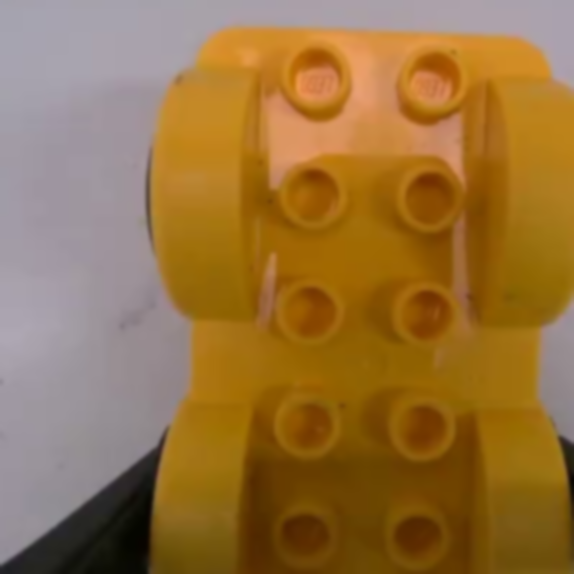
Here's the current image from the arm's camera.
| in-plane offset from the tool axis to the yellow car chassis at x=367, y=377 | right: 0 centimetres and up: 2 centimetres |
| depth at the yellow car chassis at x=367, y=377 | 8 centimetres |
